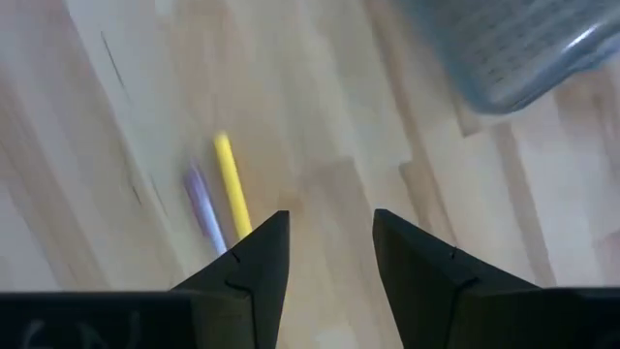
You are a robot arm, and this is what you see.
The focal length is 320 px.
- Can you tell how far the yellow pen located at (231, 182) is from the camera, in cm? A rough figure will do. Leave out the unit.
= 21
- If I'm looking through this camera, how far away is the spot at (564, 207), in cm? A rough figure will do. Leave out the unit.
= 26
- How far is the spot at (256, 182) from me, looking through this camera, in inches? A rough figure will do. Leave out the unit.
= 8
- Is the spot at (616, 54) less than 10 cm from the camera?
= no
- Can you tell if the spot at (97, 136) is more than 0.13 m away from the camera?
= yes
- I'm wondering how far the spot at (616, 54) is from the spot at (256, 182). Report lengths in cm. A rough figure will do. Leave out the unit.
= 31
